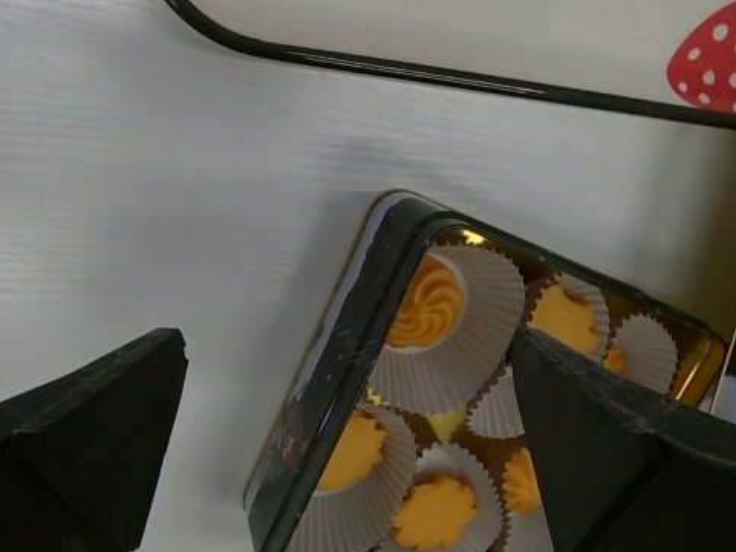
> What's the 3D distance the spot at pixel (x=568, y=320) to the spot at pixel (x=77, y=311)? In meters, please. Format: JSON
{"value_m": 0.199}
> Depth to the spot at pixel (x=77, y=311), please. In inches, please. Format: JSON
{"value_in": 8.8}
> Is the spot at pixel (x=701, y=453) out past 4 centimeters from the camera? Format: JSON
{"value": true}
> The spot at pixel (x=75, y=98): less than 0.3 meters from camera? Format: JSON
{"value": true}
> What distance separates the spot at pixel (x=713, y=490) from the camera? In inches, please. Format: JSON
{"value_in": 2.5}
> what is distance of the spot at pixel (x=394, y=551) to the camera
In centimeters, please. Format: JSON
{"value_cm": 28.5}
